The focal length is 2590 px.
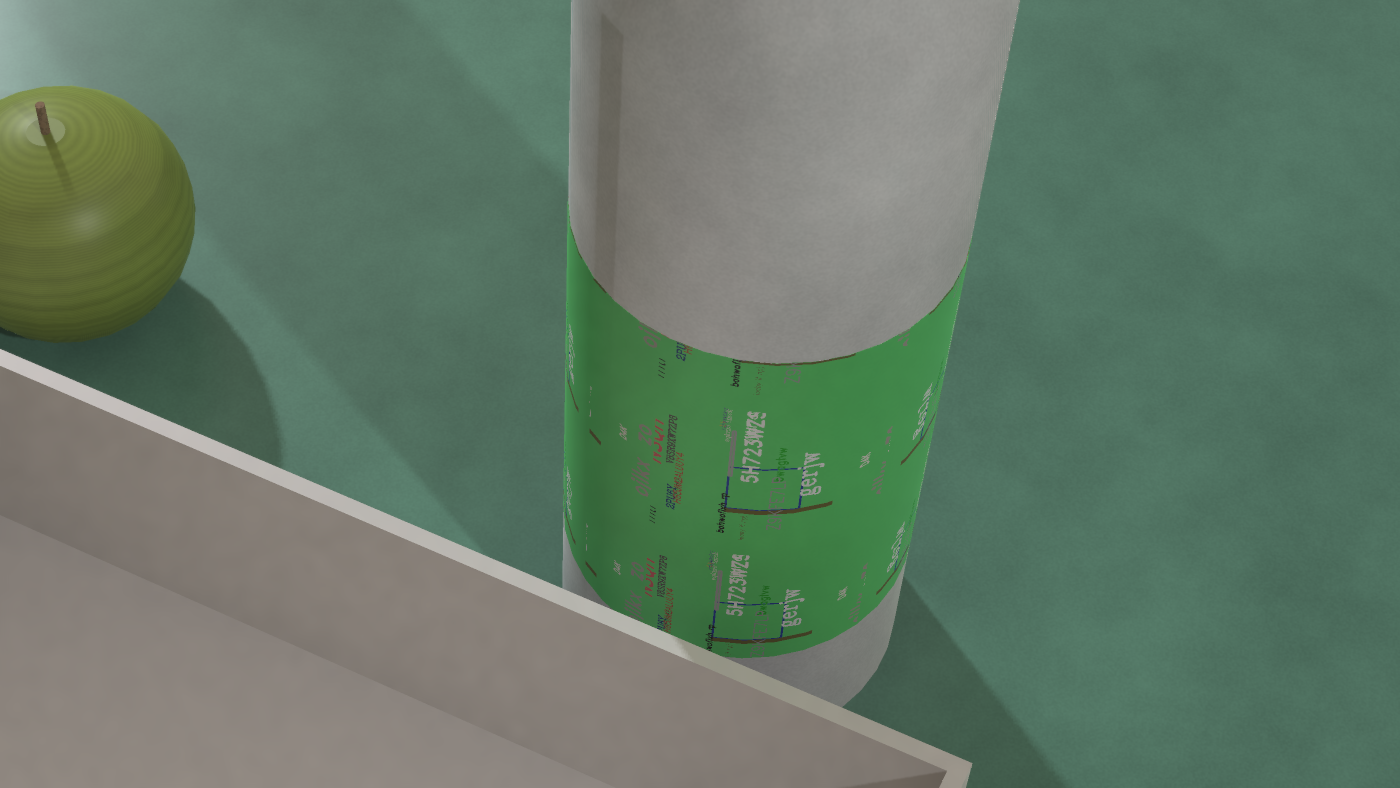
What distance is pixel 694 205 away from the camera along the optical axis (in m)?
0.504

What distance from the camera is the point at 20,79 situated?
787mm

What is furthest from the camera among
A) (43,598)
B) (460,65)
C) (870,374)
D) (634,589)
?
(460,65)

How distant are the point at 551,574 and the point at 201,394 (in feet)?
0.373

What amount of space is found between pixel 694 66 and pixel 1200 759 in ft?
0.897

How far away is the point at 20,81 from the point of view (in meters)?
0.786

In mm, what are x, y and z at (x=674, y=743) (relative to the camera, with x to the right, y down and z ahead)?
(-6, 83, 616)

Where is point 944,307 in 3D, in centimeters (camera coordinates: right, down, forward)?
(5.2, -1.8, 55.3)

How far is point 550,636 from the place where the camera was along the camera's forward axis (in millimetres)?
604

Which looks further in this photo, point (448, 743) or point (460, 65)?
point (460, 65)

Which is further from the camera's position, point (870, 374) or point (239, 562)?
point (239, 562)

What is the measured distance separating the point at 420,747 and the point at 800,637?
0.102 metres

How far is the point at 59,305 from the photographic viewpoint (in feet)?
2.257

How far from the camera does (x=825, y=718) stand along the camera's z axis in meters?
0.577

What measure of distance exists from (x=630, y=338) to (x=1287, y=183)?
1.021ft

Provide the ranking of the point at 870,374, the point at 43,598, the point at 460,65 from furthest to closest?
the point at 460,65 > the point at 43,598 > the point at 870,374

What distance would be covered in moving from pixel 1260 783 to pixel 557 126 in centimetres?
28.8

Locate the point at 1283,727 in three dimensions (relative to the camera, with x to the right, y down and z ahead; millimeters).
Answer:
(151, 86, 669)

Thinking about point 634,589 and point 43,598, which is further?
point 43,598

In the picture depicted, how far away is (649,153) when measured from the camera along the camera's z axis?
50.0cm

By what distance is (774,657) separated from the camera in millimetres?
628

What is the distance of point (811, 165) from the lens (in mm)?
489

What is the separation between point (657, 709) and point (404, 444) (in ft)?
0.455
